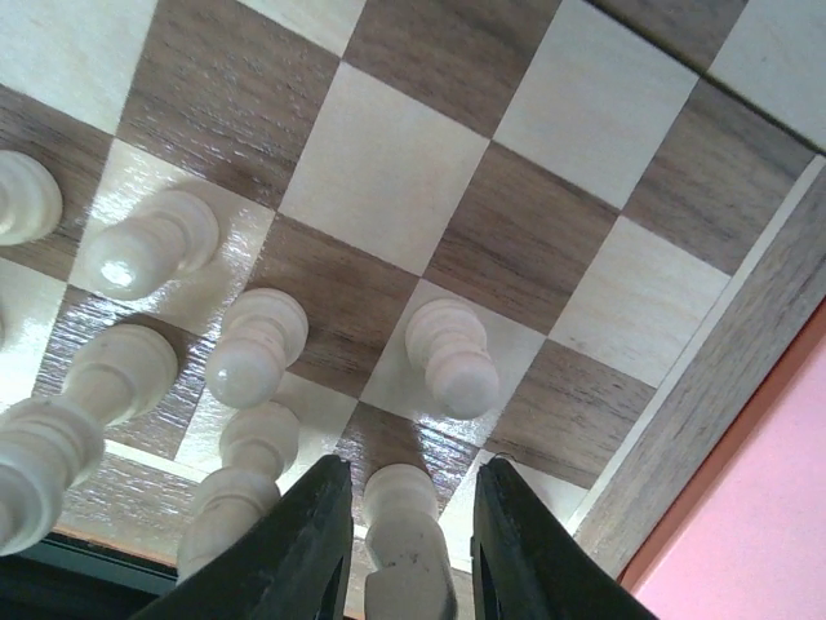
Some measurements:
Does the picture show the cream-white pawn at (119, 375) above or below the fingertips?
The cream-white pawn at (119, 375) appears above the fingertips in the picture.
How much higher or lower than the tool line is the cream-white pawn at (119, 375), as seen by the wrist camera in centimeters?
Roughly 2.4 cm up.
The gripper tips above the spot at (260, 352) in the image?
No.
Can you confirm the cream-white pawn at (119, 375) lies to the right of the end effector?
no
